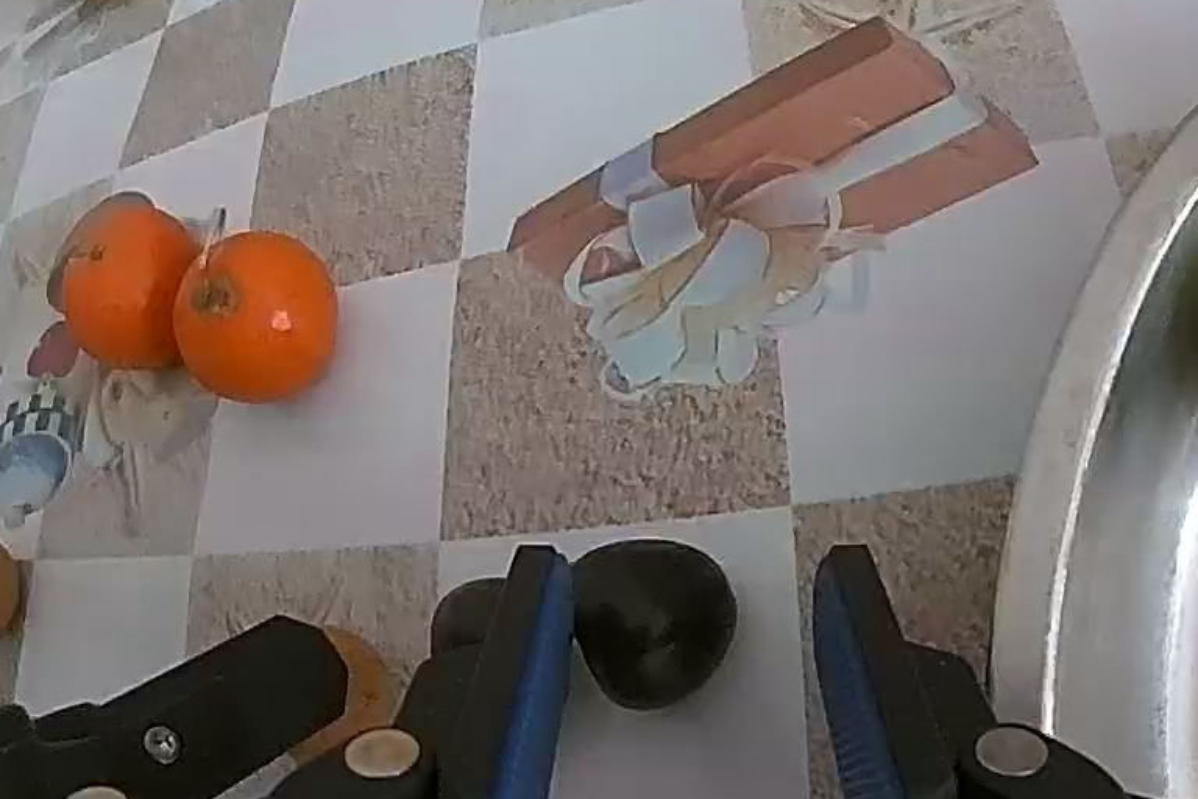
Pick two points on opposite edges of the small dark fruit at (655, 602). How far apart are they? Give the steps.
True span: about 2.6 cm
Opposite edges: (653, 540), (659, 707)
Span in pixels = sqrt((659 - 653)^2 + (707 - 540)^2) = 167 px
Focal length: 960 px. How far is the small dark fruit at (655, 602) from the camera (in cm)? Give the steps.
Distance = focal length * true span / span in pixels = 960 * 2.6 / 167 = 14.9 cm
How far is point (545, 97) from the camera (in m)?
0.213
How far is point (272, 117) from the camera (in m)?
0.243
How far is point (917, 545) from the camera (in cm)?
14.7
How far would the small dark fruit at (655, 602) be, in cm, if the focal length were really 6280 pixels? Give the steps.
Distance = focal length * true span / span in pixels = 6280 * 2.6 / 167 = 97.8 cm
